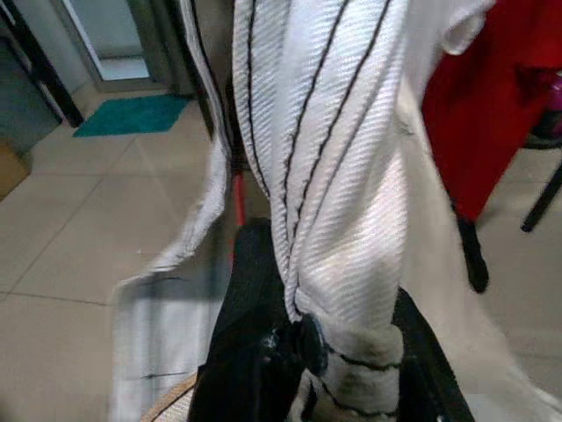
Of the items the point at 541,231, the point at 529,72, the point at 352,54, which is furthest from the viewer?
the point at 541,231

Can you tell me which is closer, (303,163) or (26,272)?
(303,163)

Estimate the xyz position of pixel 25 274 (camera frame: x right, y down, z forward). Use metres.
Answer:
(-0.745, 0.201, 1.034)

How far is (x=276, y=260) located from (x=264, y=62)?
3.7 cm

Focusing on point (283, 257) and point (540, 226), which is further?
point (540, 226)

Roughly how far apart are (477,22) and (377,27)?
1.869 feet

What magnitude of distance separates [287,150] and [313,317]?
0.097ft

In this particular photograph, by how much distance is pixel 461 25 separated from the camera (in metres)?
0.50

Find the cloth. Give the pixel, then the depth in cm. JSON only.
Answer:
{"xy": [334, 176], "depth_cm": 5.8}

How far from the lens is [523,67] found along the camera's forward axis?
0.51 meters

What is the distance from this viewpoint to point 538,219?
87.4 centimetres

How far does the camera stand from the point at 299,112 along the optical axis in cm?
6.1

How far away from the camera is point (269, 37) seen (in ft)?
0.20

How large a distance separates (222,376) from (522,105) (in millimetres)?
666

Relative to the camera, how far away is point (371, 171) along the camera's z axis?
0.06 m

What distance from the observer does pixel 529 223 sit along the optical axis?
87.4cm

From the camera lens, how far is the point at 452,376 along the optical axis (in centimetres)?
5.9

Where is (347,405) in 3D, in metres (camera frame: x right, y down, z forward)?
(0.012, 0.034, 0.060)
